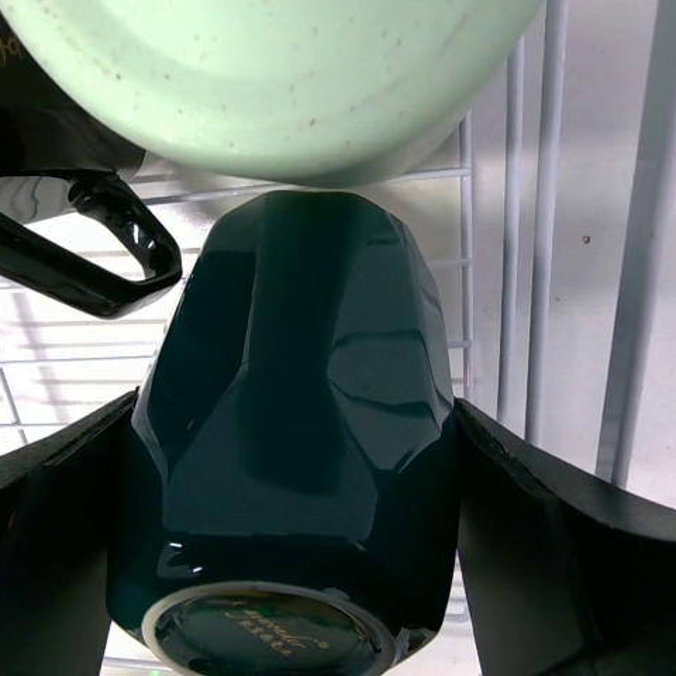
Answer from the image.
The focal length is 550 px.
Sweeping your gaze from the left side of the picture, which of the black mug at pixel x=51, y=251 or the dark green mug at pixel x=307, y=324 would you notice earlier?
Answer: The black mug.
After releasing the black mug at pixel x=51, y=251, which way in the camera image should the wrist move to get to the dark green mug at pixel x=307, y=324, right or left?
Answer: Right.
